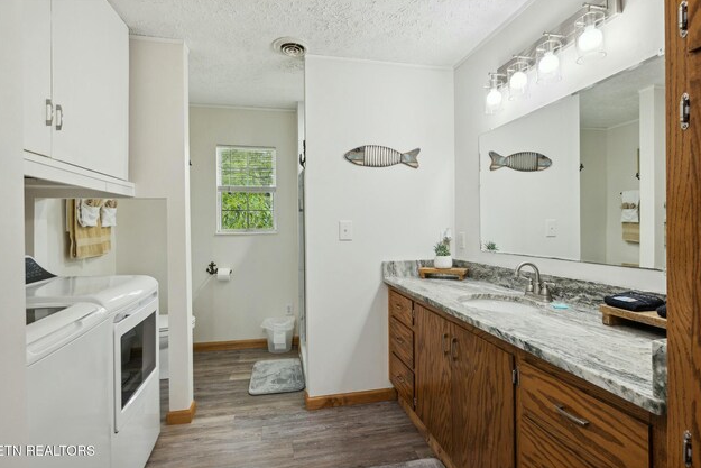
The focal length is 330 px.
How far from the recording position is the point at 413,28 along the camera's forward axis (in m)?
2.08

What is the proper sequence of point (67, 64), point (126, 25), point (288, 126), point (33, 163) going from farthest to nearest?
point (288, 126), point (126, 25), point (67, 64), point (33, 163)

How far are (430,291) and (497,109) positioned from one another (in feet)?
4.12

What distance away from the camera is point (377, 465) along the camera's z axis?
5.92ft

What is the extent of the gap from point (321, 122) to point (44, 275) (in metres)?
1.86

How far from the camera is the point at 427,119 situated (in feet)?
8.49

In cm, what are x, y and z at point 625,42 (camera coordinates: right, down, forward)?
(114, -80, 137)

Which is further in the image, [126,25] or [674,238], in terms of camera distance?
[126,25]

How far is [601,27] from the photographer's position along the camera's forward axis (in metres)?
1.46

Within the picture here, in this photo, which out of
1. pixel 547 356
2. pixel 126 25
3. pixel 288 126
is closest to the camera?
pixel 547 356

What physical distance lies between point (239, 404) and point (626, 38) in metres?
3.06

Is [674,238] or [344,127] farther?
[344,127]

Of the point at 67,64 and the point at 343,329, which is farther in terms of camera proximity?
the point at 343,329

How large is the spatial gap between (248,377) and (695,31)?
3191 mm

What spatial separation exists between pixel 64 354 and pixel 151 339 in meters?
0.90

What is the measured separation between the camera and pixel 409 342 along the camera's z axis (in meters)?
2.11

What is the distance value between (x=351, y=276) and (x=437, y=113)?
1439 millimetres

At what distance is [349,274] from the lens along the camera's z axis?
8.07 ft

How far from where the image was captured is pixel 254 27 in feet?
6.76

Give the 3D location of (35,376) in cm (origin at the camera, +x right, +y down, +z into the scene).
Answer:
(-85, 38, 90)

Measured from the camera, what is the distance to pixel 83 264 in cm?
264

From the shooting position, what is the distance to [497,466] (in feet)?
4.12

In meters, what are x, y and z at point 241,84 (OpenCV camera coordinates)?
(-0.97, -1.33, 2.95)
